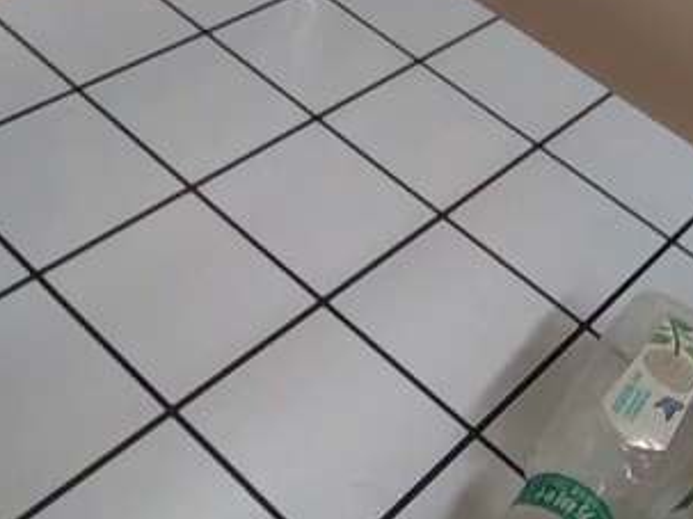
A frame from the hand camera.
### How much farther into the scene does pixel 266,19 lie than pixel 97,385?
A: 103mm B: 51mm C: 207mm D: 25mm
C

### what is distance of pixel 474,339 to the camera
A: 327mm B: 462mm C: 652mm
B

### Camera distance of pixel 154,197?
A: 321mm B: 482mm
B

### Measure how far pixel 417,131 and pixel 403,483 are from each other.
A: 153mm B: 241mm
B

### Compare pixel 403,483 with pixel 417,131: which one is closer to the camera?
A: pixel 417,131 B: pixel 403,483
B

